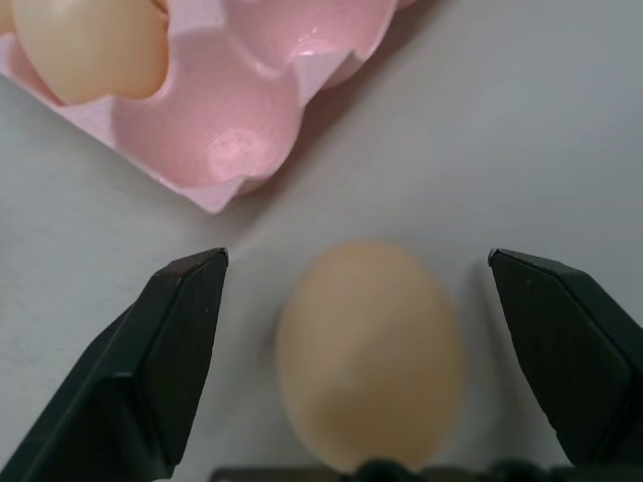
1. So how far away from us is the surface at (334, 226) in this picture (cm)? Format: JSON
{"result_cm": 11.5}
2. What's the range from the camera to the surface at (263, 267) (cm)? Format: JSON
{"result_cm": 11.0}
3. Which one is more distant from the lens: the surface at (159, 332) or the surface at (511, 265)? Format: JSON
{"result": "surface at (511, 265)"}
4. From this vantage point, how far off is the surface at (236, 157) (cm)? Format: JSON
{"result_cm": 12.0}
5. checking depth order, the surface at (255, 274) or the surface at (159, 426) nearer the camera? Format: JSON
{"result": "surface at (159, 426)"}
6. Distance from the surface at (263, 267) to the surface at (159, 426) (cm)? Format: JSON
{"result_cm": 5.3}
